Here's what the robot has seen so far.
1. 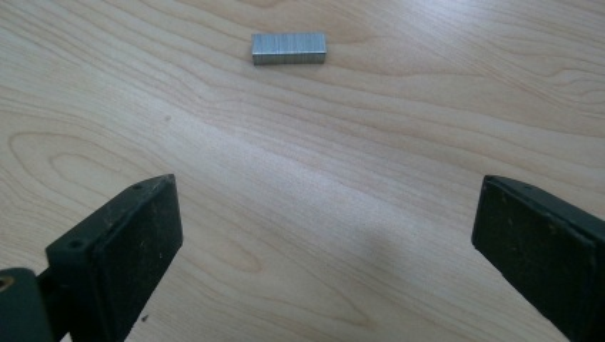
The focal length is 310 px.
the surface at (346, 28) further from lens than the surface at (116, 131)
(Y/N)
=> Y
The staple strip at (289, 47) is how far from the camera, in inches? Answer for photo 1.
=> approximately 5.9 in
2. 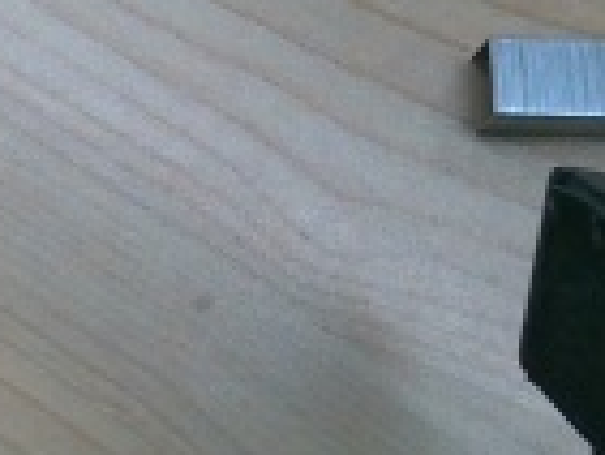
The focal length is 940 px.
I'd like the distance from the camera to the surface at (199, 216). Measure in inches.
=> approximately 5.5 in
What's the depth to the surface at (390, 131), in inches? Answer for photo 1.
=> approximately 5.8 in
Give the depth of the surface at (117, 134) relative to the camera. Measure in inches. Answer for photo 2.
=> approximately 5.5 in
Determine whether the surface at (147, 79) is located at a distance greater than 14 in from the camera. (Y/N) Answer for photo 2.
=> N
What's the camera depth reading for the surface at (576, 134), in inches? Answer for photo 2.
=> approximately 6.0 in
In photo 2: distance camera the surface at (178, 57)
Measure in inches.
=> approximately 5.7 in
